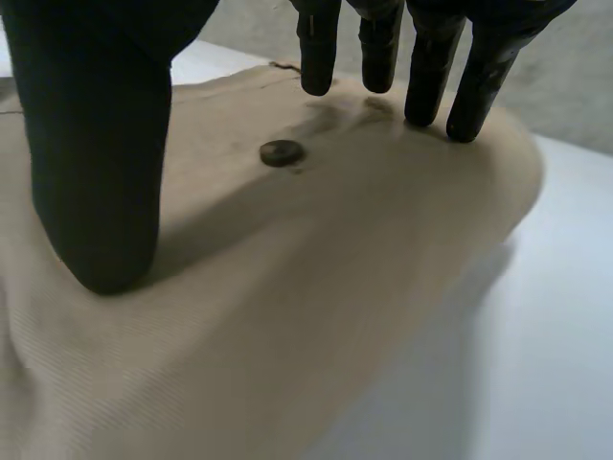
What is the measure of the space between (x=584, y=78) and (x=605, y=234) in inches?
9.82

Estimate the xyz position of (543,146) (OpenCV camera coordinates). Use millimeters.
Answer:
(310, -104, 482)

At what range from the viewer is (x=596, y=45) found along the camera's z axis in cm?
45.0

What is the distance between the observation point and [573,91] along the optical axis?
47.8 cm

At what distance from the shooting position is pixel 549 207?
35.9 centimetres

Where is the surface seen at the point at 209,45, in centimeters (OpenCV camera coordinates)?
(-19.5, -37.7, 78.0)

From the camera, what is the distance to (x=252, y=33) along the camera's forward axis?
733mm

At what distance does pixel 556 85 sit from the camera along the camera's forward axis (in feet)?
1.592

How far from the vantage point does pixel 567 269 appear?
0.292m

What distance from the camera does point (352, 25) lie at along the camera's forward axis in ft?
2.013

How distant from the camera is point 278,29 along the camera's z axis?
0.697 m

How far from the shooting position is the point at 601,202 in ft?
1.227

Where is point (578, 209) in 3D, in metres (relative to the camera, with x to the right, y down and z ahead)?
(0.266, -0.017, 0.360)
